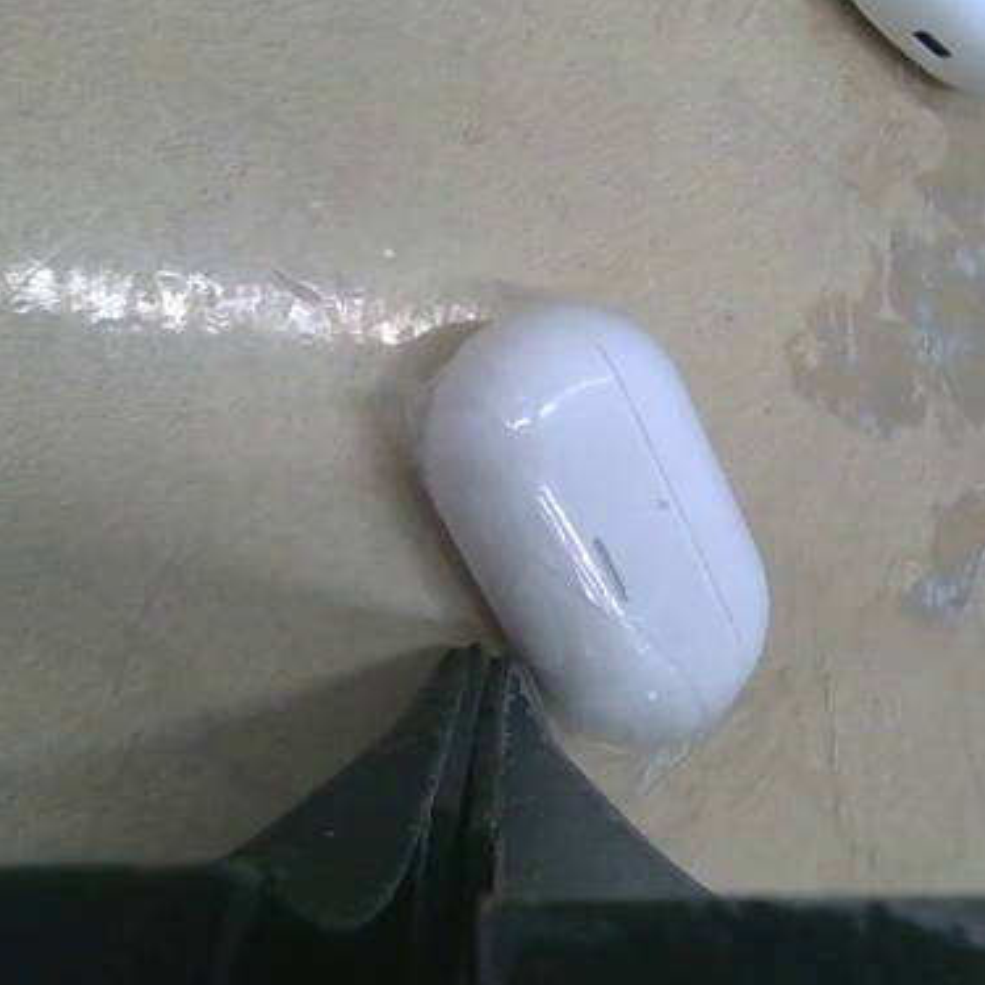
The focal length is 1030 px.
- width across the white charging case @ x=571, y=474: 38 millimetres
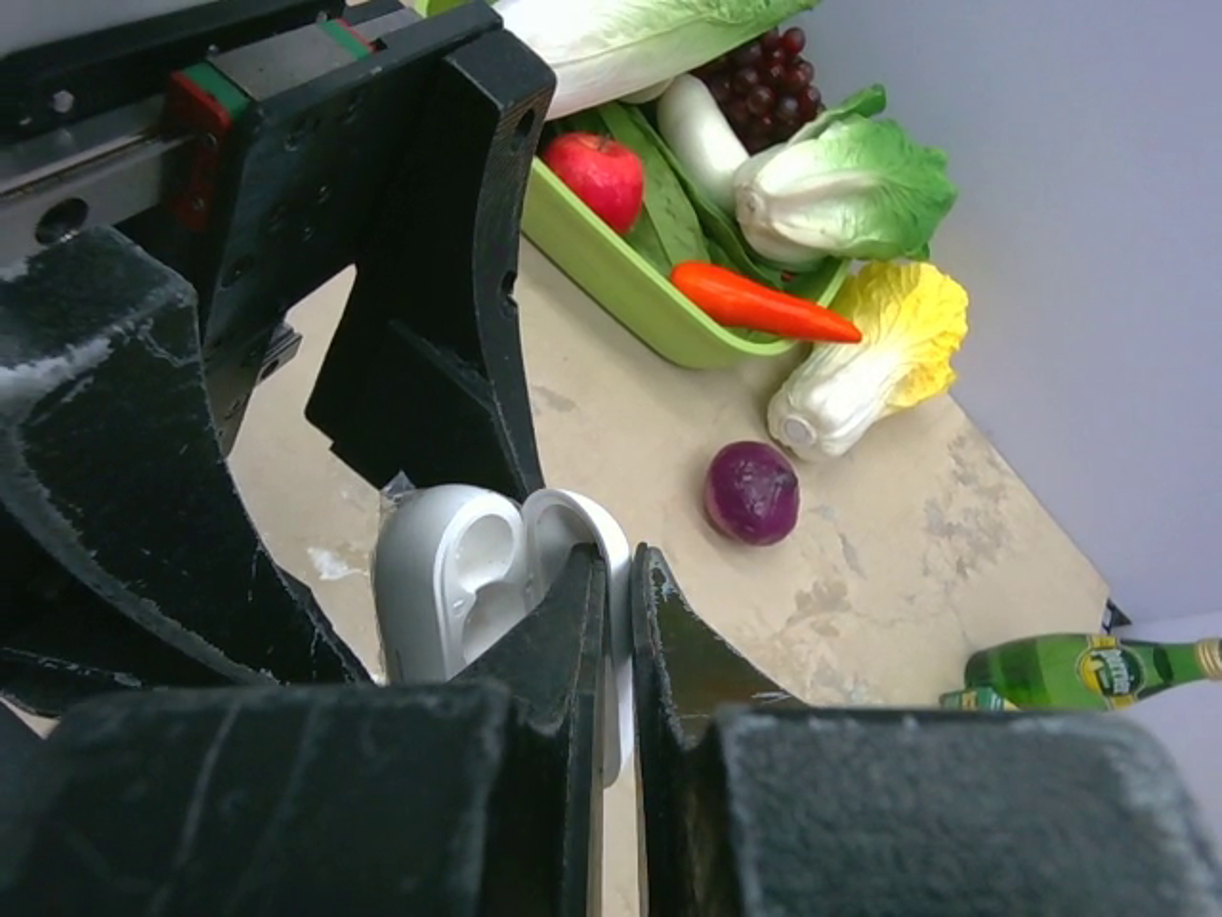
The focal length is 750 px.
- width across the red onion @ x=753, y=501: 65 millimetres
